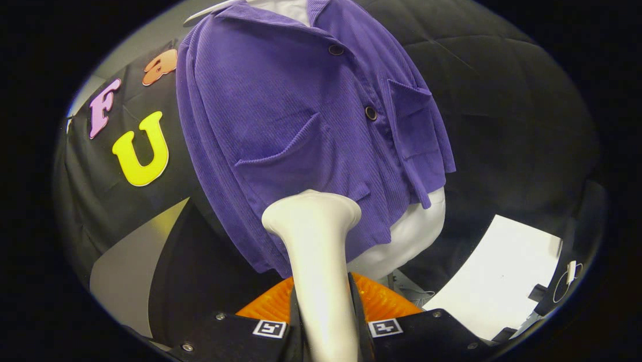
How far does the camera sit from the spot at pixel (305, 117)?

I'd say 0.22 m.

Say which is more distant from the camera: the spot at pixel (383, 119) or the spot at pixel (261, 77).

The spot at pixel (383, 119), by depth.

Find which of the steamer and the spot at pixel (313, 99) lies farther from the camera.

My answer is the spot at pixel (313, 99).

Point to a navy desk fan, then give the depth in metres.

There isn't a navy desk fan in this view.

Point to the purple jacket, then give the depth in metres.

(298, 123), 0.22 m

